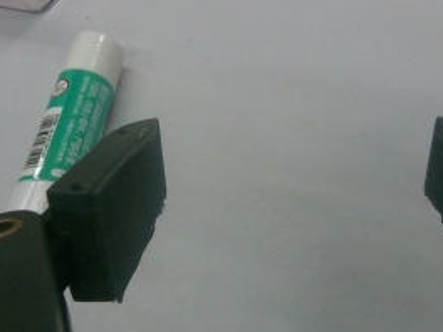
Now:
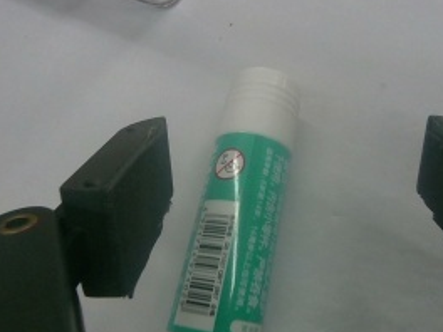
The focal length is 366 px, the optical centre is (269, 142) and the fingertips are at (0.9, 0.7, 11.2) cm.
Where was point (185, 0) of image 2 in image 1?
[55, 7]
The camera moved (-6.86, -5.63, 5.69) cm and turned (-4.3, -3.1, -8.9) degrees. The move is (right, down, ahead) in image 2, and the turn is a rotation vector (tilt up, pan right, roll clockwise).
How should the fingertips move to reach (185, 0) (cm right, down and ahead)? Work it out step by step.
Match in image 1: (55, 7)
Lens distortion: small
With the camera's turn undone = (55, 7) rotated by (4.3, 3.1, 8.9) degrees = (99, -51)
Disparity in x = 99 − 185 = -86 px
Pixels from centre = 99 − 269 = -170 px
Depth = (focal length × move right − pixels from centre × move ahead) ÷ disparity = (366 × (-6.86) − (-170) × 5.69) ÷ (-86) = (-2510.76 − (-967.3)) ÷ (-86) = -1543.46 ÷ (-86) = 17.9 cm
Right of the camera = (x − centre x) × depth ÷ focal length = (185 − 269) × 17.9 ÷ 366 = -4.1 cm
Down from the camera = (y − centre y) × depth ÷ focal length = (0 − 142) × 17.9 ÷ 366 = -6.9 cm
Offset = (right, down, depth) − fingertips = (-4.1, -6.9, 17.9) − (0.9, 0.7, 11.2) = (-5.0, -7.6, 6.7) cm
Is that point where the fingertips would close? no
